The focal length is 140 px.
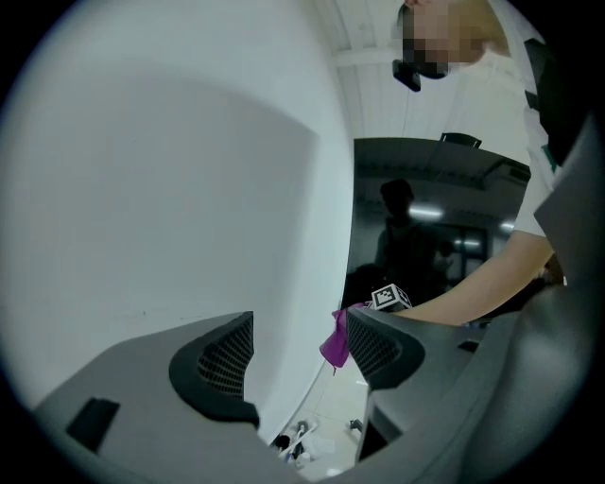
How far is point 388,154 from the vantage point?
49.3cm

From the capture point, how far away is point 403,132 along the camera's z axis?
1.355 m

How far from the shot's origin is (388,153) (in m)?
0.492

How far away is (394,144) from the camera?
1.582 ft

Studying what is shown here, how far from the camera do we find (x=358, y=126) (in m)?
1.471

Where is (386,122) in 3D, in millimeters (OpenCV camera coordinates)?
(1048, -1461, 1304)

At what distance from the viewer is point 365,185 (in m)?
0.525

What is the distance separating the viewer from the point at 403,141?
1.539 feet

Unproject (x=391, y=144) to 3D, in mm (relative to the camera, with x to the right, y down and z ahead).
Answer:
(391, -417, 486)

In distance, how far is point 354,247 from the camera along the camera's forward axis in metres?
0.534

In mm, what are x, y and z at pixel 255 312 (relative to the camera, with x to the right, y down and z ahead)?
(-105, 166, 303)

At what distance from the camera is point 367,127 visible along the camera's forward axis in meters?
1.453
